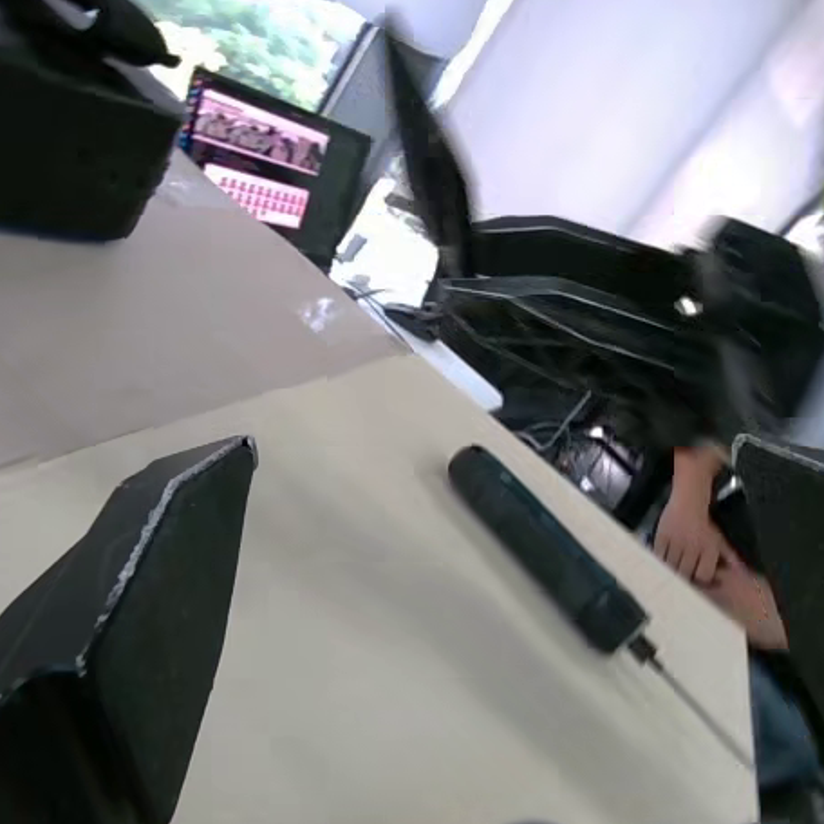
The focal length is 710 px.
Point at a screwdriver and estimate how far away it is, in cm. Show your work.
Position in the image: (543, 546)
Edges: (461, 450), (631, 643)
Apparent size = √((631 − 461)² + (643 − 450)²) = 257 px
True size ≈ 16.4 cm
Depth = focal length × true size ÷ apparent size = 710 × 16.4 ÷ 257 = 45.3 cm
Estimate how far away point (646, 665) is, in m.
0.447
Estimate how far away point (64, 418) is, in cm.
30.8
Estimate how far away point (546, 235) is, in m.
0.203
